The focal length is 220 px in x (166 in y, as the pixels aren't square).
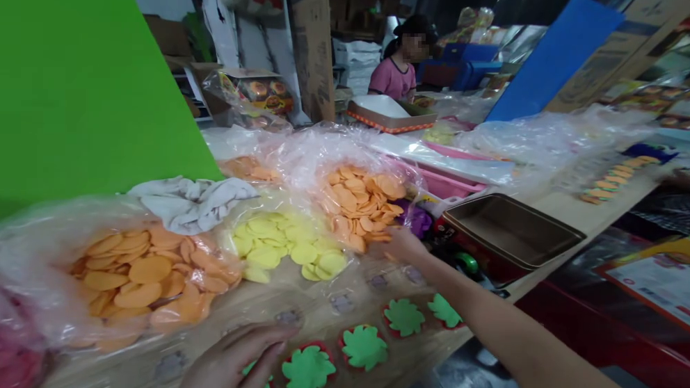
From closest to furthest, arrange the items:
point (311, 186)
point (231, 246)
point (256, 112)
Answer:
point (231, 246) → point (311, 186) → point (256, 112)

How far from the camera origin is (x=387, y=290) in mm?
414

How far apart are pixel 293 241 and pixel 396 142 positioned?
510mm

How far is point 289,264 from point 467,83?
2618 millimetres

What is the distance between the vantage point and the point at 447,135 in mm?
1091

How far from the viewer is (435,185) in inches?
23.01

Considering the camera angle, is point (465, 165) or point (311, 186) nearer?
point (311, 186)

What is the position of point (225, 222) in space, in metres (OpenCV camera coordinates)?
(-0.220, 0.069, 0.388)

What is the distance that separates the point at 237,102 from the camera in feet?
2.93

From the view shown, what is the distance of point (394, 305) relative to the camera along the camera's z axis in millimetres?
367

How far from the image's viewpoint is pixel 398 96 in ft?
5.20

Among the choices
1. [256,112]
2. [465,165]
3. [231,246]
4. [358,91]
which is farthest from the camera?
[358,91]

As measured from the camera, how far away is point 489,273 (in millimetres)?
430

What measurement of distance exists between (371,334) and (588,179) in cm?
113.8

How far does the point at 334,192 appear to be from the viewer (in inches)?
20.42

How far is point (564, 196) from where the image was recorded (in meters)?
0.79

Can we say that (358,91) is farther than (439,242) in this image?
Yes

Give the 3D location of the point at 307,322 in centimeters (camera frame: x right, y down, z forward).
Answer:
(-6.5, 29.4, 35.5)

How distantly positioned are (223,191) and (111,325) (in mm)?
336

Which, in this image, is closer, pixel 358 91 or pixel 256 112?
pixel 256 112

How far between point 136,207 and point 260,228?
216mm

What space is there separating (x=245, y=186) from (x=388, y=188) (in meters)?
0.36

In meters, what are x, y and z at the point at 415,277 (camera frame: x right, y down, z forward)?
(0.144, 0.232, 0.445)
